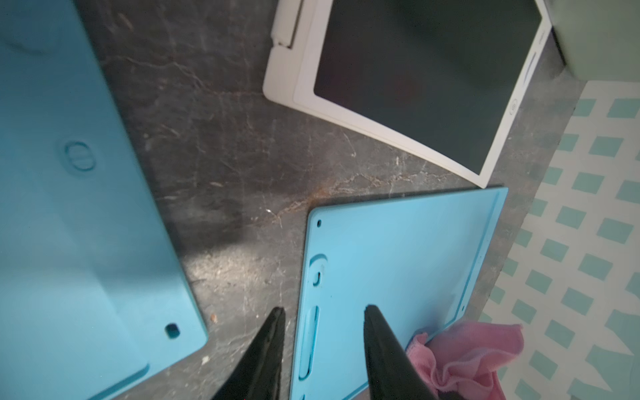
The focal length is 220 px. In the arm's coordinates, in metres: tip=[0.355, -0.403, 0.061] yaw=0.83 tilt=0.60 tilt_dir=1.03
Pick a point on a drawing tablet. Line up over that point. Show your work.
Drawing tablet: pixel (422, 76)
Spot straight below the gripper: (280, 265)
Error right in the image ≈ 0.101 m
Error up in the image ≈ 0.097 m
Image right, in the arm's axes = (cos(yaw), sin(yaw)) = (cos(0.83), sin(0.83)) = (0.675, 0.738)
Image up, in the arm's axes = (-sin(yaw), cos(yaw)) = (-0.738, 0.675)
Move = error right × image right + error up × image up = 0.101 × (0.675, 0.738) + 0.097 × (-0.738, 0.675) = (-0.003, 0.140) m
Goal = tip + move = (0.355, -0.403) + (-0.003, 0.140) = (0.352, -0.263) m
Distance to move = √((-0.003)² + 0.140²) = 0.140 m
Lined up already (within 0.02 m)? 0.140 ≥ 0.02, so no
